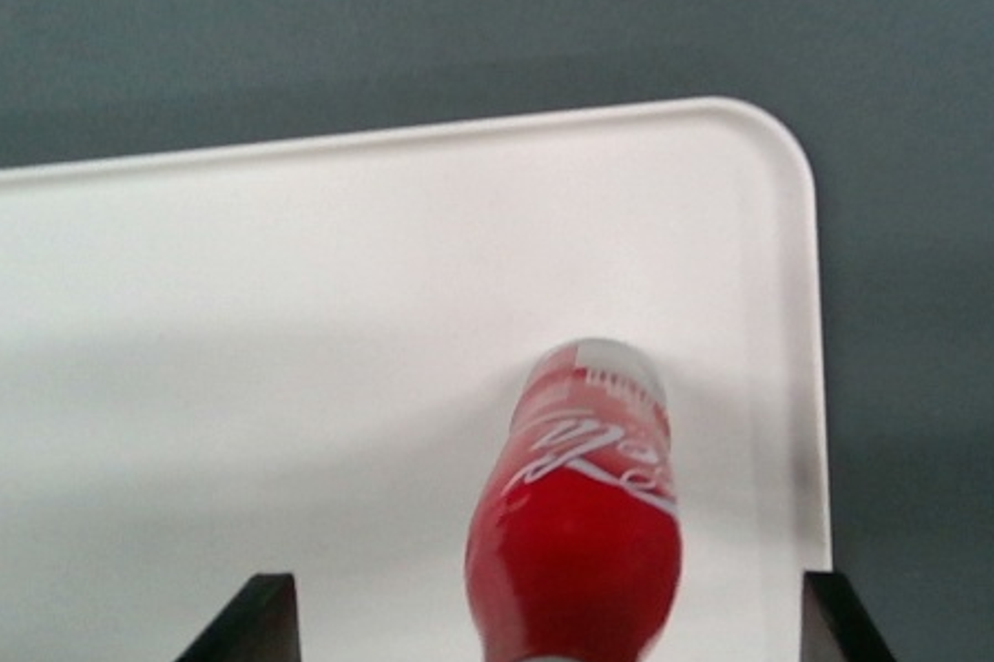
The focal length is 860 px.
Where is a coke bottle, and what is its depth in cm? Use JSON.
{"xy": [574, 585], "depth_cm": 16.3}
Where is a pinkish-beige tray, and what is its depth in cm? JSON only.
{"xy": [211, 319], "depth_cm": 30.4}
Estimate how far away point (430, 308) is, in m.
0.302
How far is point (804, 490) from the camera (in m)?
0.312
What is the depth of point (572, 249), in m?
0.297
